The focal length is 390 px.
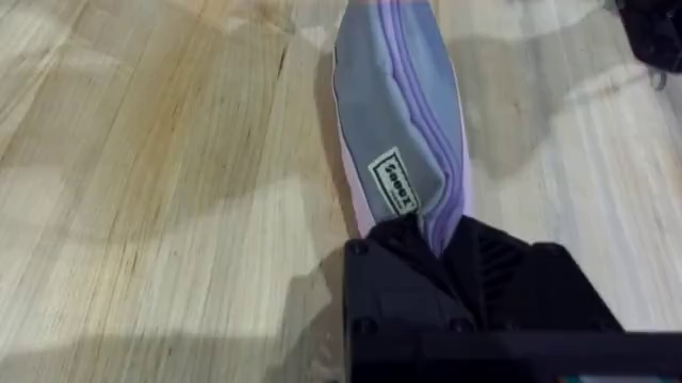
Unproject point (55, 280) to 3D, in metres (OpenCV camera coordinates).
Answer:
(-0.144, 0.043, 0.198)

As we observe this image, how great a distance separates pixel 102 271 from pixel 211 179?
7.7 centimetres

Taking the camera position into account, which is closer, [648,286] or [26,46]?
[26,46]

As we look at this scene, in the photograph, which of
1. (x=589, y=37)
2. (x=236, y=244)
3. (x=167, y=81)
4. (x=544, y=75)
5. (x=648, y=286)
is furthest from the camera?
(x=589, y=37)

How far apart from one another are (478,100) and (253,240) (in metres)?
0.23

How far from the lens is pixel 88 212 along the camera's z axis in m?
0.21

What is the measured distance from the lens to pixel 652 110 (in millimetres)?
404

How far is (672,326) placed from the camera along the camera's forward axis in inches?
11.59

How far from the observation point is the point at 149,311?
0.20 metres

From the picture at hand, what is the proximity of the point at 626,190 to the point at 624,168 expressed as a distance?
0.03m

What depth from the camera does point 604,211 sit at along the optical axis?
32.5 cm

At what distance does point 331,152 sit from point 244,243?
89 mm

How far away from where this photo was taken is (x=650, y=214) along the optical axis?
33.8 centimetres

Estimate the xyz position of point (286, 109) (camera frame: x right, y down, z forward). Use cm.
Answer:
(-3.7, -6.2, 27.8)

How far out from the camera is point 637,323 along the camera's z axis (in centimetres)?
28.7

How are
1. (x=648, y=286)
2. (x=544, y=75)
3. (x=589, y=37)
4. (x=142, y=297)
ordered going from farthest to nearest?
(x=589, y=37)
(x=544, y=75)
(x=648, y=286)
(x=142, y=297)

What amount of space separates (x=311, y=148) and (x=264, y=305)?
0.11 m

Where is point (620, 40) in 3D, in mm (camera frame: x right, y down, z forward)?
(322, -176, 441)

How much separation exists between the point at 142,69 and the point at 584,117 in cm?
38.0

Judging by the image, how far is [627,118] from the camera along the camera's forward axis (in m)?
0.39

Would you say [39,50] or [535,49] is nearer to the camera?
[39,50]

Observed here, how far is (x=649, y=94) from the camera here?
1.357ft

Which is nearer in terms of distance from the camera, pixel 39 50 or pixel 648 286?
pixel 39 50
